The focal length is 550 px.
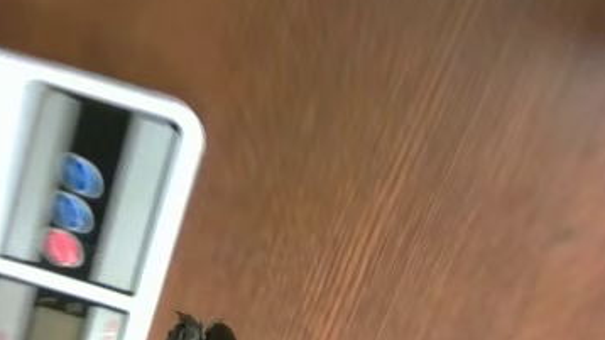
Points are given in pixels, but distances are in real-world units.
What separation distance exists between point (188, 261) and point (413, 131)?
0.099 metres

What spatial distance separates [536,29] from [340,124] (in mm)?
75

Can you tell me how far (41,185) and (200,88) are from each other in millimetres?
69

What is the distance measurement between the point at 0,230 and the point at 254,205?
0.315 feet

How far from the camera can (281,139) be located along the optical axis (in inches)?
8.25

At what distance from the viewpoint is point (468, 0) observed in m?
0.205

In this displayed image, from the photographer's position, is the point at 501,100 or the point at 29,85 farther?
the point at 501,100

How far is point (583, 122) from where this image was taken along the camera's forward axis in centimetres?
21.0

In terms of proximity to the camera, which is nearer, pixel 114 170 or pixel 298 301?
pixel 114 170

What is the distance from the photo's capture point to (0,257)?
0.628 ft

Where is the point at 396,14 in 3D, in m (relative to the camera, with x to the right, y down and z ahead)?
(0.033, -0.056, 0.205)

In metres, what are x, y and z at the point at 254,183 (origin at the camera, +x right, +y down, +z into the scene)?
(-0.019, 0.005, 0.211)

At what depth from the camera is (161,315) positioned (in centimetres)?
21.4

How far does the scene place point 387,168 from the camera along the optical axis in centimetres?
21.1

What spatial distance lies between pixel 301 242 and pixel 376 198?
0.107 ft

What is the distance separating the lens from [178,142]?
0.194m

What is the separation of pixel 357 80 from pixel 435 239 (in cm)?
6.6

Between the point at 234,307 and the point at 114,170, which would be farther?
the point at 234,307

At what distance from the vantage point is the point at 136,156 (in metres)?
0.192

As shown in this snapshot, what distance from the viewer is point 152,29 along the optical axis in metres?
0.204

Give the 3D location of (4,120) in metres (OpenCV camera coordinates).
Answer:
(-0.108, -0.018, 0.185)
